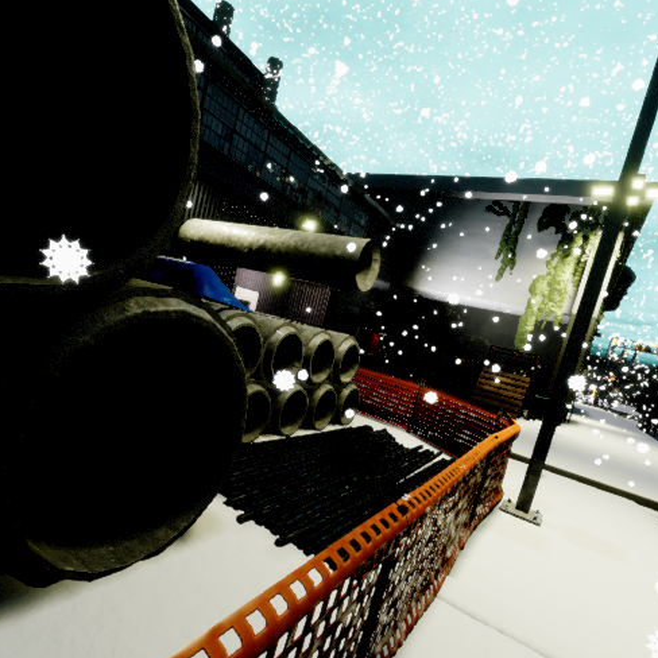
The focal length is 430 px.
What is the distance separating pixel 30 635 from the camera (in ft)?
6.63

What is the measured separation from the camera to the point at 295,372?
6.83 metres

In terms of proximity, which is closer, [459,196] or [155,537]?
[155,537]

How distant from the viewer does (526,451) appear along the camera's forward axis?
421 inches

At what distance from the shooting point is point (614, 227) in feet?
20.1

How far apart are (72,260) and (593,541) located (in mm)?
6930

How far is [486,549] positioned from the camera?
4671 mm

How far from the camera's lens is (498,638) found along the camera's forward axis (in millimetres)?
2905

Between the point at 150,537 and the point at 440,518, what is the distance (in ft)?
7.06

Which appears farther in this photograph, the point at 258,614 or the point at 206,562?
the point at 206,562

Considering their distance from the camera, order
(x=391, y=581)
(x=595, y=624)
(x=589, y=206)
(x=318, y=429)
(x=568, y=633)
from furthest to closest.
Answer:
1. (x=589, y=206)
2. (x=318, y=429)
3. (x=595, y=624)
4. (x=568, y=633)
5. (x=391, y=581)

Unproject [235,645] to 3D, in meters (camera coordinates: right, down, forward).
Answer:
(-0.55, 1.86, 2.35)

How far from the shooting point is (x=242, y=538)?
3530 mm

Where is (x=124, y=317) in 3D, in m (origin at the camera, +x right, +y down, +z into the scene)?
(-1.17, -0.06, 2.39)

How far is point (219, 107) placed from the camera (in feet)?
39.0

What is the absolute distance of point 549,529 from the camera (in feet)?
19.3

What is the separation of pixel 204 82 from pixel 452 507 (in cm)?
1182

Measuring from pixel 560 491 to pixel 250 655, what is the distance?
8795mm

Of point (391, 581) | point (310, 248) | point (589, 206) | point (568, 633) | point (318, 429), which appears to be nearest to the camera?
point (391, 581)

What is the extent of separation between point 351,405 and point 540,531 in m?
4.46

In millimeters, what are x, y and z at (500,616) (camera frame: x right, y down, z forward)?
(1256, 2125, 3097)

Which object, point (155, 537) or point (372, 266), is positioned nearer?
point (155, 537)

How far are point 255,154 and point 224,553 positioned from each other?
490 inches
